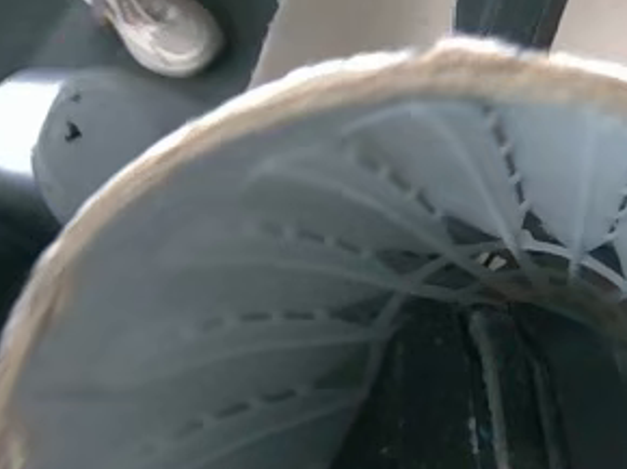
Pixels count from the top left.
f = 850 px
The depth of the shuttlecock at pixel column 344, row 219 is 0.080 metres.
The z-distance from the camera to point column 599, row 359 is 0.070 metres.
Taking point column 418, row 387 as the reference, point column 349, row 24 is farther away by 0.145 metres.
The distance from point column 279, row 307 to the shuttlecock at pixel column 344, row 219 is 0.011 metres.
The camera sees point column 11, row 366 at a depth of 0.064 metres.
In camera coordinates, point column 184, row 61 has a depth of 1.022 metres.
From where the picture was taken, point column 279, row 307 is about 0.084 metres away.
